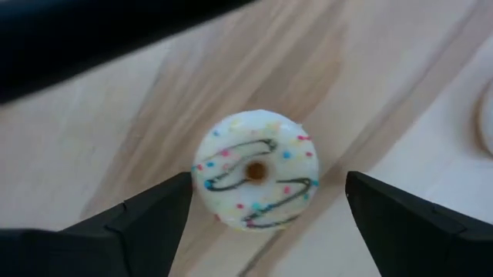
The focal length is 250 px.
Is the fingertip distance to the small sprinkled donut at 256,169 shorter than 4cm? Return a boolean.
True
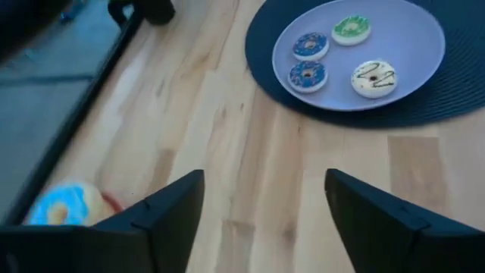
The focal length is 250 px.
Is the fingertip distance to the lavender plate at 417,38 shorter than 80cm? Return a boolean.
True
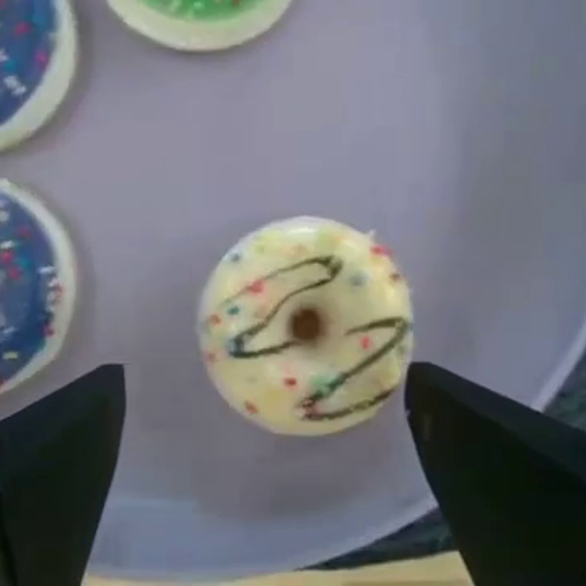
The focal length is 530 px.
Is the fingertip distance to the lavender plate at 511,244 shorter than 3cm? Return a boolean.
False
